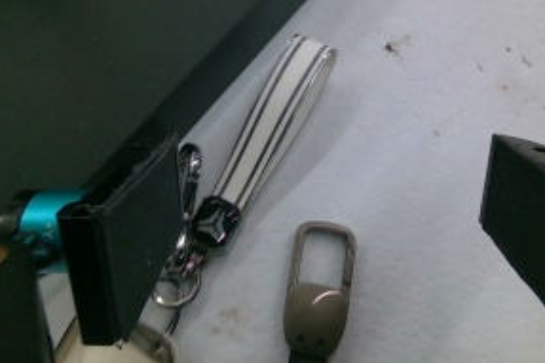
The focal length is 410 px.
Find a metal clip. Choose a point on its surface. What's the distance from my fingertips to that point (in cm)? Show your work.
Where the fingertips would meet: at (327, 164), depth ≈ 11.4 cm
Metal clip: at (319, 287), depth ≈ 13.6 cm
Ahead = object depth - fingertip depth = 13.6 - 11.4 = 2.2 cm
Right of the fingertips ≈ -0.1 cm
Down from the fingertips ≈ 4.2 cm
Distance = sqrt(ahead^2 + right^2 + down^2) = sqrt(2.2^2 + (-0.1)^2 + 4.2^2) = 4.7 cm
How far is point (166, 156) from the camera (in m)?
0.088
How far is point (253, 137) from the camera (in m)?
0.154
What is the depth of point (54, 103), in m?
0.174
